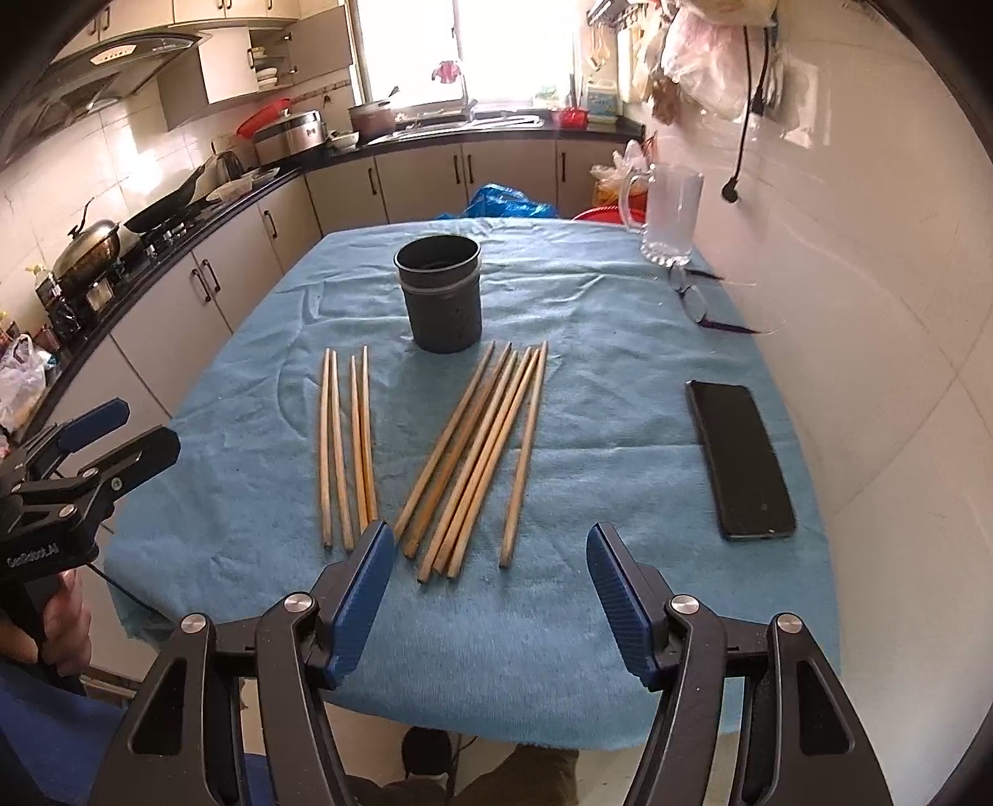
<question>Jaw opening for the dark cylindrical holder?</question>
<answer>2.8 in.</answer>
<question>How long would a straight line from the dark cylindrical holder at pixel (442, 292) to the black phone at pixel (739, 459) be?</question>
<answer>11.6 in.</answer>
